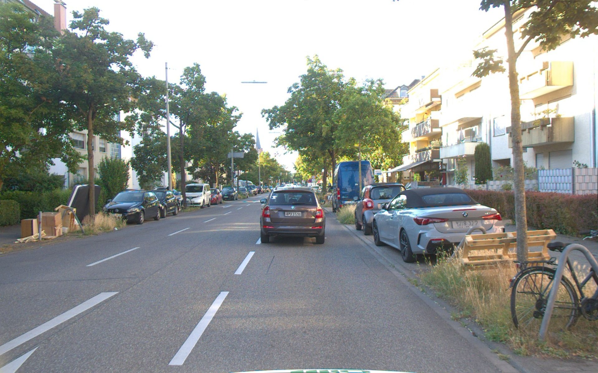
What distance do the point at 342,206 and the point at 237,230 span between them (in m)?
7.32

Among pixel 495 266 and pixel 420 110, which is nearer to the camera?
pixel 495 266

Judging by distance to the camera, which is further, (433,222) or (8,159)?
(8,159)

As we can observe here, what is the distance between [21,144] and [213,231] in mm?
10535

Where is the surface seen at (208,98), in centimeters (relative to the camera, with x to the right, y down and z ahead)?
(-718, -608, 3768)

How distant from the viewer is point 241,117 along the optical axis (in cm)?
5079

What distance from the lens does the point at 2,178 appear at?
20.0 m

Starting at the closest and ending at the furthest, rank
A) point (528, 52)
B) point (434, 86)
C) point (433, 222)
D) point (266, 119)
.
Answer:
point (528, 52) < point (433, 222) < point (266, 119) < point (434, 86)

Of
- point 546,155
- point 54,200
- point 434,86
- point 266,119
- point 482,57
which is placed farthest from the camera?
point 434,86

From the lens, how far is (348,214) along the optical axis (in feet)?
68.3

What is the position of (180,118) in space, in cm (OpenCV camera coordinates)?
(-855, -428, 3497)

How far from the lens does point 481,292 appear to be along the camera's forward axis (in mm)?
6400

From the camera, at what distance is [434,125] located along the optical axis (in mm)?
47444

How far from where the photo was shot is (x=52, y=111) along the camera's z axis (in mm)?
19197

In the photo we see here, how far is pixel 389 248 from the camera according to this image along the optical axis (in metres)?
12.2

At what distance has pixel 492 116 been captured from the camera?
119 ft

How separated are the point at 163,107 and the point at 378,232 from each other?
76.8ft

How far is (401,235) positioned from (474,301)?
413 cm

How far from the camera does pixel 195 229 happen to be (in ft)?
60.5

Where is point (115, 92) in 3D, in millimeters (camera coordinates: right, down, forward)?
(-6714, -3103, 17904)

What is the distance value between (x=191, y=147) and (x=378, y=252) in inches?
1184

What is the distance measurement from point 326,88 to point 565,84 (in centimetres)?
1547

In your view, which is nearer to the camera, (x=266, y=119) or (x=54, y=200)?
(x=54, y=200)
